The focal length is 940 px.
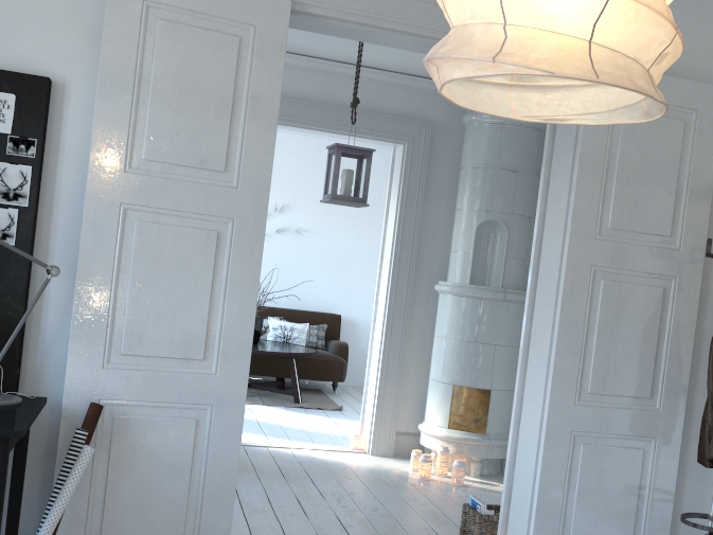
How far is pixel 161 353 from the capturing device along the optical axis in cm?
356

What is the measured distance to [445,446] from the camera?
6.48 metres

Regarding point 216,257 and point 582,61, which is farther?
point 216,257

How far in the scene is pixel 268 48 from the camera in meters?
3.66

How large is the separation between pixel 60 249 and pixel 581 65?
2.86 meters

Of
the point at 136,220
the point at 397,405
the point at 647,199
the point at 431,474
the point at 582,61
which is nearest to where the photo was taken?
the point at 582,61

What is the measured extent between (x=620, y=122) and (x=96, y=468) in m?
2.73

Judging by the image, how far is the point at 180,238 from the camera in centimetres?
357

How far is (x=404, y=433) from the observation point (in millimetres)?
7032

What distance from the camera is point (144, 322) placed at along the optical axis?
3534 millimetres

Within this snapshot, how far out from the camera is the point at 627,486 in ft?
13.2

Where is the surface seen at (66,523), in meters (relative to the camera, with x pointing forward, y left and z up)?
(3.46, 1.05, -0.93)

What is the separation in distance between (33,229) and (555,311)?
2.12 meters

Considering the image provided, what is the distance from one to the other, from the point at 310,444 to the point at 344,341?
3369 mm

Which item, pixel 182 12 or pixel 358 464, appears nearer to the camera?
pixel 182 12

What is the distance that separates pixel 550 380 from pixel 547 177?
3.17ft

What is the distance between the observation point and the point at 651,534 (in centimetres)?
405

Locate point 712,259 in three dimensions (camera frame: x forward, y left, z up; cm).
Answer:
(418, -162, 4)

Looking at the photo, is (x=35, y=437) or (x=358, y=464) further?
(x=358, y=464)

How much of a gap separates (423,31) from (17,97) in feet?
5.13

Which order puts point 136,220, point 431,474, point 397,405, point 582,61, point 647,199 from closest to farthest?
point 582,61 → point 136,220 → point 647,199 → point 431,474 → point 397,405

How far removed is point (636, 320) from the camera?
4016mm

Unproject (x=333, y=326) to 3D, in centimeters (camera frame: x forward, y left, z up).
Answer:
(1069, 26, -68)
